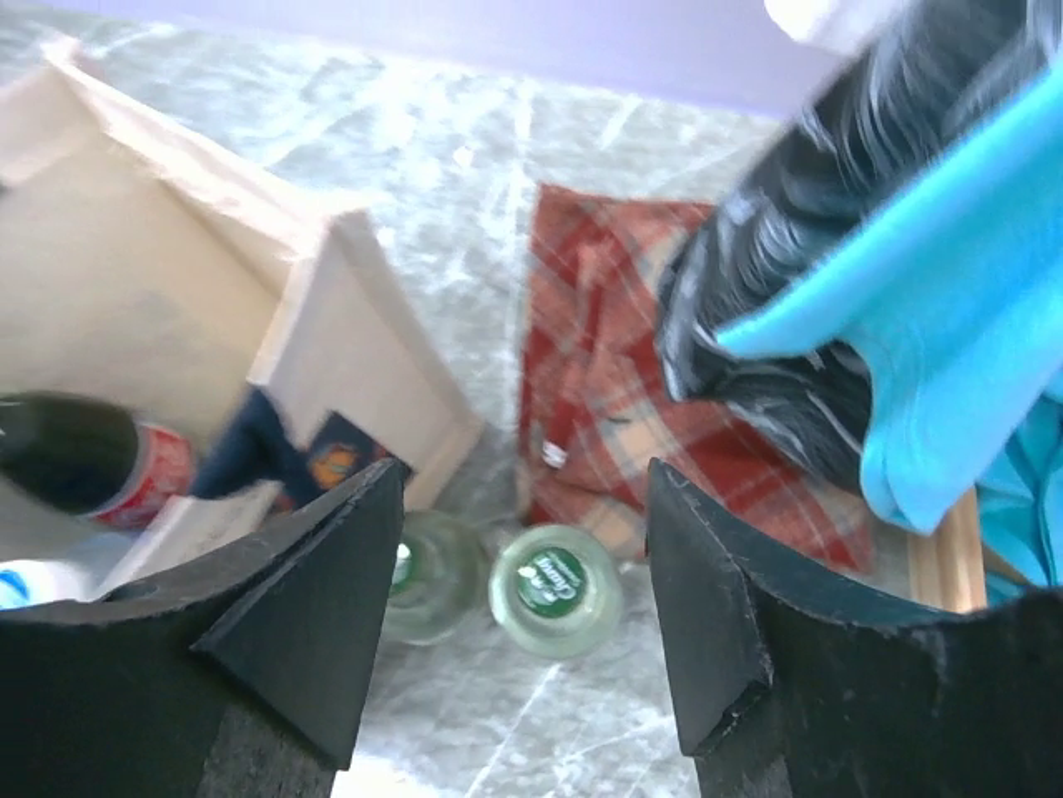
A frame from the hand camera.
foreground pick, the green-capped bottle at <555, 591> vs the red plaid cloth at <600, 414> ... green-capped bottle
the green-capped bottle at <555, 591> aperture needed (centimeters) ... 5.8
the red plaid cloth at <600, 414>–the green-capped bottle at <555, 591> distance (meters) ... 0.172
